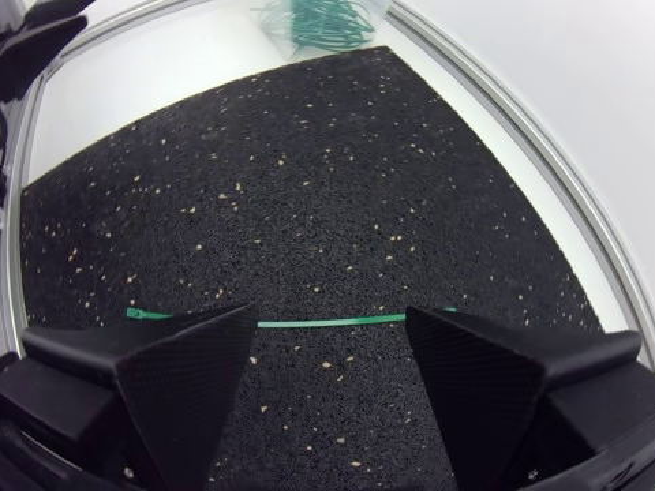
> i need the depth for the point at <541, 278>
28.7 cm.
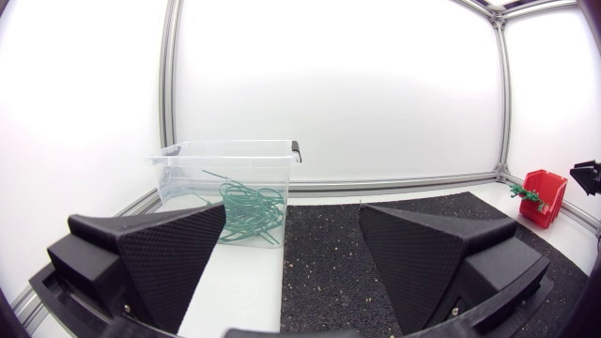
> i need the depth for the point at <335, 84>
58.8 cm.
